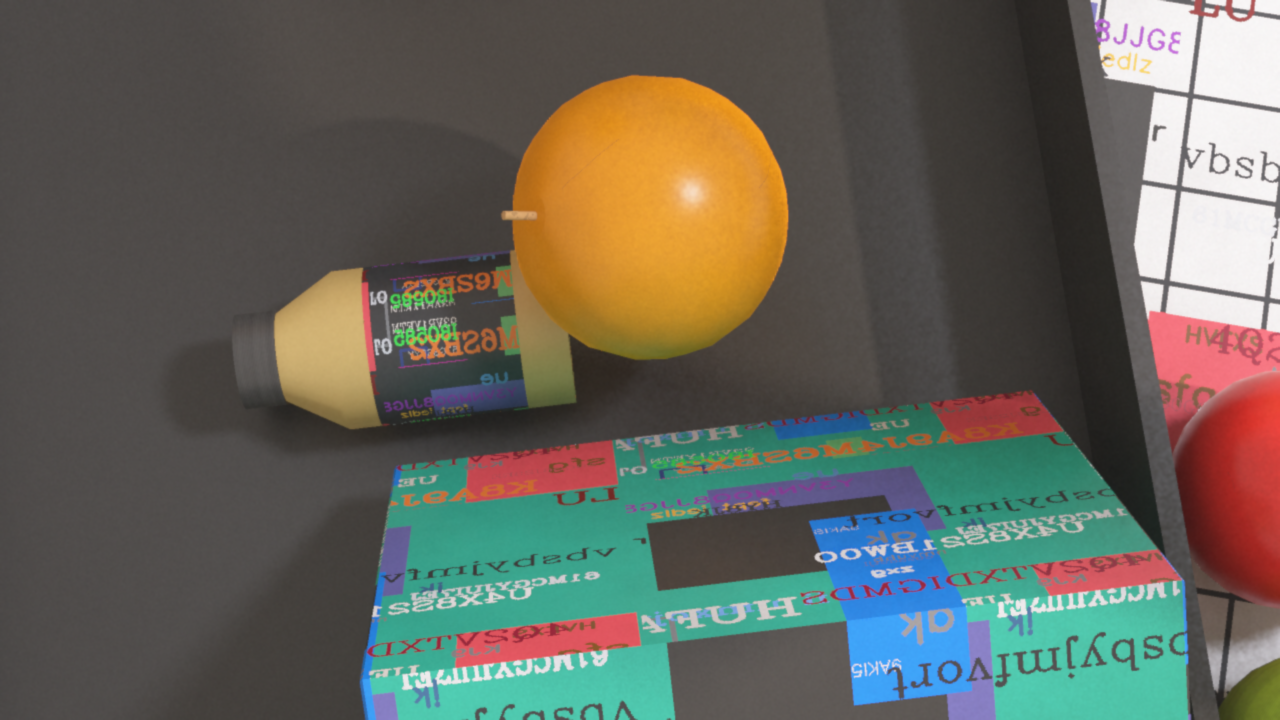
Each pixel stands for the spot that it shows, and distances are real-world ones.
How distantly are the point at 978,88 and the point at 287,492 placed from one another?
0.265 meters

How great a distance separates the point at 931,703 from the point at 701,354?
0.211 meters

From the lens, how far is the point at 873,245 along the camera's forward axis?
28.94 inches

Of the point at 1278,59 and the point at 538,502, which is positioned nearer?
the point at 538,502

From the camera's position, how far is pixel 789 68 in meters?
0.750

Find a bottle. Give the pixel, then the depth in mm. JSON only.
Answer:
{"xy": [407, 345], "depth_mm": 677}

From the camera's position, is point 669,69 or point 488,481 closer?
point 488,481

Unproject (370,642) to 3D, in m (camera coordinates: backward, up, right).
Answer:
(-0.552, -0.070, -0.067)

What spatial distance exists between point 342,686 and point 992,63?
0.298 metres

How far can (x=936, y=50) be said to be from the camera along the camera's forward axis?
2.464 ft

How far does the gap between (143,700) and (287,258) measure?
0.493ft

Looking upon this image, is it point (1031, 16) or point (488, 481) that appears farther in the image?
point (1031, 16)

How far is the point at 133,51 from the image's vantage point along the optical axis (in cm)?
75.2

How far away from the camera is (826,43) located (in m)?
0.752

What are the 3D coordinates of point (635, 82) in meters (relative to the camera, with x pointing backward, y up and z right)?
(-0.639, 0.080, -0.001)

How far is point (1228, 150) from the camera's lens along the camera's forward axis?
745 millimetres

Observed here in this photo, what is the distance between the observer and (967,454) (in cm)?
64.0

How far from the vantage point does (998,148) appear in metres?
0.743
